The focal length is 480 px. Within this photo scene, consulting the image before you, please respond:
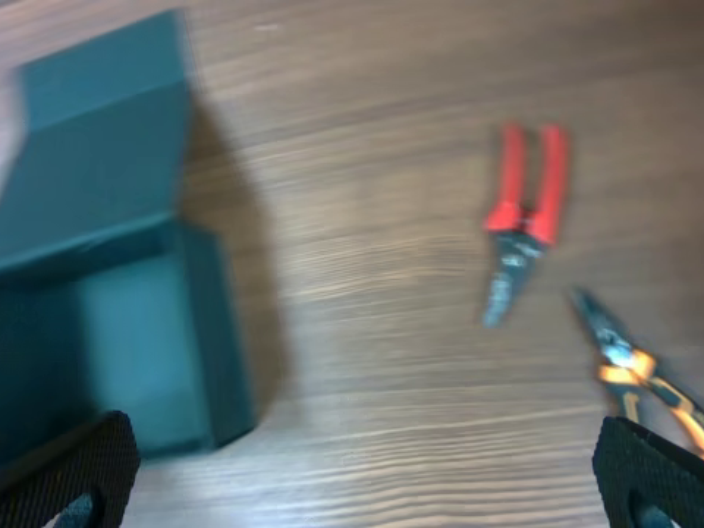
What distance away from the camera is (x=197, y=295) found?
0.377 metres

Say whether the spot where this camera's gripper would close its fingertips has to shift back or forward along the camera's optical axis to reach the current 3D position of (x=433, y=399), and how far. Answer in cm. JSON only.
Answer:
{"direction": "forward", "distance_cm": 29.6}

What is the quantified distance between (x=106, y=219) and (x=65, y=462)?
0.355 metres

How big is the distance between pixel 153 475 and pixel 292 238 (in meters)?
0.251

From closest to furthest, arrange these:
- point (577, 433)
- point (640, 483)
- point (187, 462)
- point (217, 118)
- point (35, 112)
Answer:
1. point (640, 483)
2. point (577, 433)
3. point (187, 462)
4. point (217, 118)
5. point (35, 112)

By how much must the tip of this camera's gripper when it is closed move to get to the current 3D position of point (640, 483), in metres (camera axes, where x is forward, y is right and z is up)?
(-0.016, 0.046, -0.003)

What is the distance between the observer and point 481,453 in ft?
1.243

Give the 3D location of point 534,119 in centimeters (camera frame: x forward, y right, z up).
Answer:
(39.7, 15.5, 12.2)

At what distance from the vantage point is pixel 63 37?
509 mm

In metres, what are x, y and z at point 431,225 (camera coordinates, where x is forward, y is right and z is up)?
(0.406, 0.069, 0.033)

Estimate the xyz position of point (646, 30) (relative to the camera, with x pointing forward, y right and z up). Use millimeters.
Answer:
(385, 246, 195)

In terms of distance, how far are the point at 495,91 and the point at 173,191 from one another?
0.924ft

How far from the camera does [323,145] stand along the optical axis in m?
0.435

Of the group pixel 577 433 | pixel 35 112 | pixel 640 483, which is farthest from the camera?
pixel 35 112

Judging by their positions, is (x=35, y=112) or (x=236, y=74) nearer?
(x=236, y=74)

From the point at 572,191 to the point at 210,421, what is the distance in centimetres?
33.6

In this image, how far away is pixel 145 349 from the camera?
1.474 ft

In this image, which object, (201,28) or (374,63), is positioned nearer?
(374,63)

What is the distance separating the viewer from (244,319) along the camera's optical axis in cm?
43.3

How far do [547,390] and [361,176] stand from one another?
0.777 ft

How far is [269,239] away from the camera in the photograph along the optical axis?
1.431ft

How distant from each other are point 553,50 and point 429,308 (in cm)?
24.6

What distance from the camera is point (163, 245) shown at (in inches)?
16.53

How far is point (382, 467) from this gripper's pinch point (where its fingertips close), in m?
0.329

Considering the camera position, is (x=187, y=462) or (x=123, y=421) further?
(x=187, y=462)

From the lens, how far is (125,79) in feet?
1.597

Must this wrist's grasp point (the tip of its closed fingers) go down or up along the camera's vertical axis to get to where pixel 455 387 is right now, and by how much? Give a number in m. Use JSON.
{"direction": "down", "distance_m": 0.067}
